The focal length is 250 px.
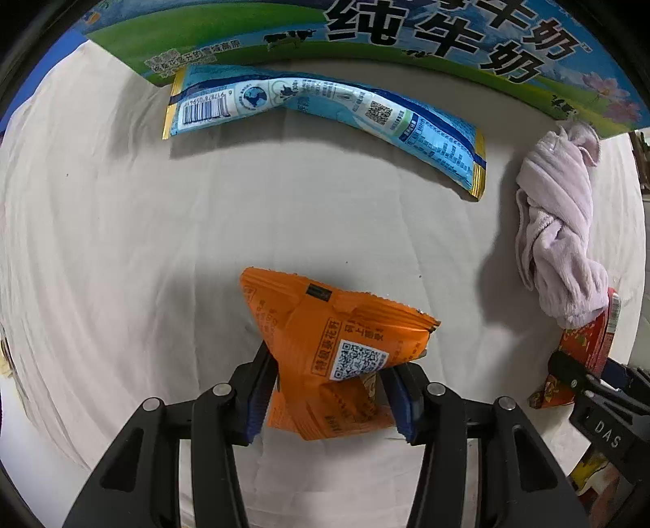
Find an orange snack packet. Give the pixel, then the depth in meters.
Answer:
[325,337], 0.082 meters

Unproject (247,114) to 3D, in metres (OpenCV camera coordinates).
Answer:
(-0.043, -0.085, 0.108)

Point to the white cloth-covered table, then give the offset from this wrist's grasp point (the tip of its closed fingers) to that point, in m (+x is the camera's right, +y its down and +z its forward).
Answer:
[121, 243], offset (-0.147, -0.057, 0.000)

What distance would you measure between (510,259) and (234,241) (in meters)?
0.18

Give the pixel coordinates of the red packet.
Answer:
(581, 349)

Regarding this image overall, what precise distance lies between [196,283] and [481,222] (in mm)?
181

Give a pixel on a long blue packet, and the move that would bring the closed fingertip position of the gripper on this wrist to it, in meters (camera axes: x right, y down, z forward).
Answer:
(325, 109), offset (-0.001, -0.124, -0.017)

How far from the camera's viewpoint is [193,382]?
0.452ft

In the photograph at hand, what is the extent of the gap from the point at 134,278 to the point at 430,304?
0.20 meters

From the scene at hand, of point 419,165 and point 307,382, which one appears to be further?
point 419,165

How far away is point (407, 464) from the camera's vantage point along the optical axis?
145mm

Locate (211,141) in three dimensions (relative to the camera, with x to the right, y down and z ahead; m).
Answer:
(-0.073, -0.083, 0.127)

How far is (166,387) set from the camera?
139 mm

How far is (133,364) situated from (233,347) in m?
0.10

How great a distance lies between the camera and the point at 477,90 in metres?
0.12

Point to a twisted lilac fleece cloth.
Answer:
(560, 227)

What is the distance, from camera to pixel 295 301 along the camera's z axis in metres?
0.09

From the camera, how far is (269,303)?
0.291 ft

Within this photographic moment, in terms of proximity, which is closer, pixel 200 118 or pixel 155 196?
pixel 200 118

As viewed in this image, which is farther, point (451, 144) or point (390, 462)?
point (390, 462)

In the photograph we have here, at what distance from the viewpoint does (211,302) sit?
13.7 cm

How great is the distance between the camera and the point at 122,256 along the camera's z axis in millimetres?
132
